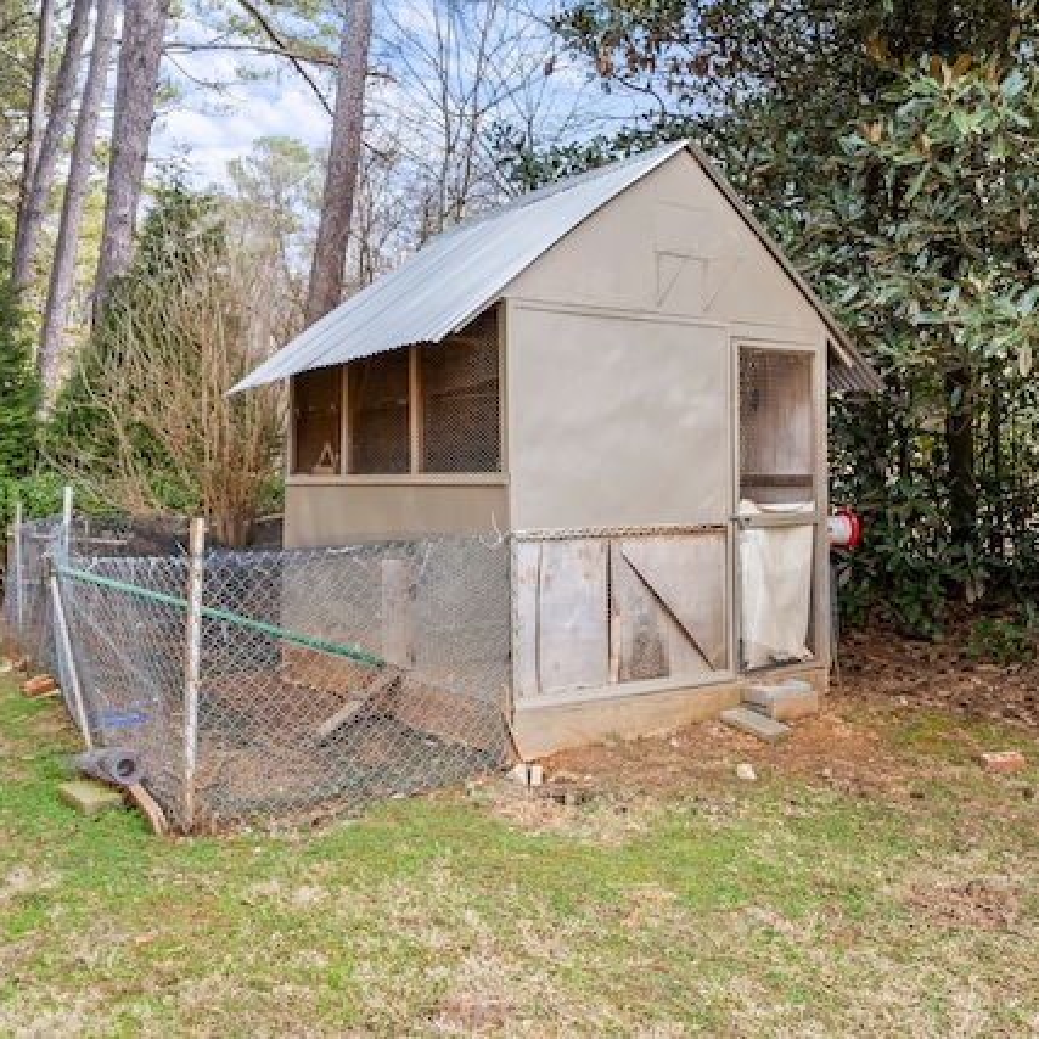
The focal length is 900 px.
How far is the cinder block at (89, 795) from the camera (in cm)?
414.8
